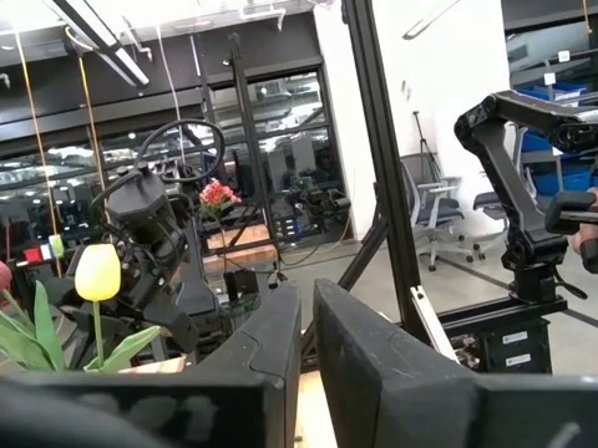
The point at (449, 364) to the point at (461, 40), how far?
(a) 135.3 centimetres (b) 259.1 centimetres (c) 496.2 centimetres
c
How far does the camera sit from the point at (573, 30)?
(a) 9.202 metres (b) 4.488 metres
b
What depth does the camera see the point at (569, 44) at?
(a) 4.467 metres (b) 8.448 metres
a
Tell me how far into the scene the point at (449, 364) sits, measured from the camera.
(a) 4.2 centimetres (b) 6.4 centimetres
b
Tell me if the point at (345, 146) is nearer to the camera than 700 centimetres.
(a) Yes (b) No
a
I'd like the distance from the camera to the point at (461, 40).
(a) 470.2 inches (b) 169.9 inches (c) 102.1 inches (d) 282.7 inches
b
